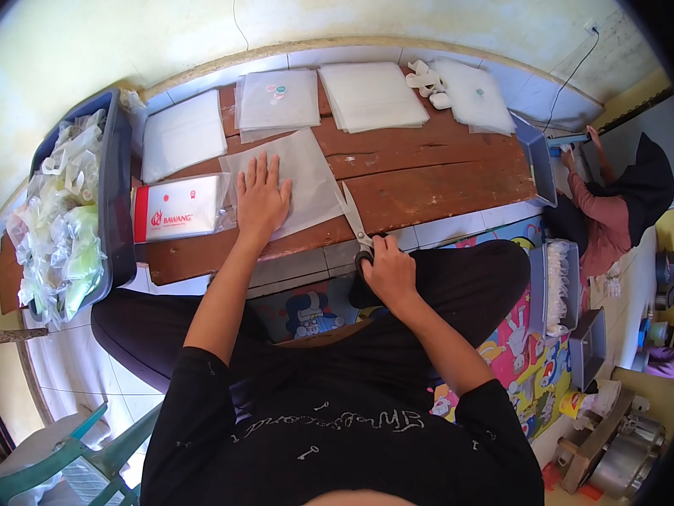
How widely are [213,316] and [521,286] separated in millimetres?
552

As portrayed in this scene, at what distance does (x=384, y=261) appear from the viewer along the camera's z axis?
414mm

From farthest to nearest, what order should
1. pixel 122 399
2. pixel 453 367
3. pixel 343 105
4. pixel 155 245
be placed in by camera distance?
pixel 122 399, pixel 343 105, pixel 155 245, pixel 453 367

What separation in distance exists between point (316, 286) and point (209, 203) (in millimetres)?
405

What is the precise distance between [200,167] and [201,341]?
0.35 metres

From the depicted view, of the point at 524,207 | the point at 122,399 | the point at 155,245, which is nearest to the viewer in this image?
the point at 155,245

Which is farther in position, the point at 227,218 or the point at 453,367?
the point at 227,218

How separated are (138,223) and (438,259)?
2.211 feet

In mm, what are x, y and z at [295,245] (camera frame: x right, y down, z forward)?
(-76, -15, 471)

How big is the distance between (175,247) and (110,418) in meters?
1.00

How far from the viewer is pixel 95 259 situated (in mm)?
275

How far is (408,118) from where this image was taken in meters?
0.51

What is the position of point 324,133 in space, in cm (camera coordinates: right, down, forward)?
(-2.2, -24.9, 49.8)

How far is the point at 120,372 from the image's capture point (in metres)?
0.64

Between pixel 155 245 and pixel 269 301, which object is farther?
pixel 269 301

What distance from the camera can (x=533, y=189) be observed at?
55.5cm

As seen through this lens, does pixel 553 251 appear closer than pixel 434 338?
No

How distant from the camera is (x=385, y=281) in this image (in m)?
0.41

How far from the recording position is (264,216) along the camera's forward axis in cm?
42.4

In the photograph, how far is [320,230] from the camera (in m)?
0.48

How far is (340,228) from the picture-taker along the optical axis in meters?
0.48

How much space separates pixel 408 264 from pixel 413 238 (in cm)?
41.6

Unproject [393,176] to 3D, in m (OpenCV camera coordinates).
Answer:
(0.117, -0.155, 0.505)
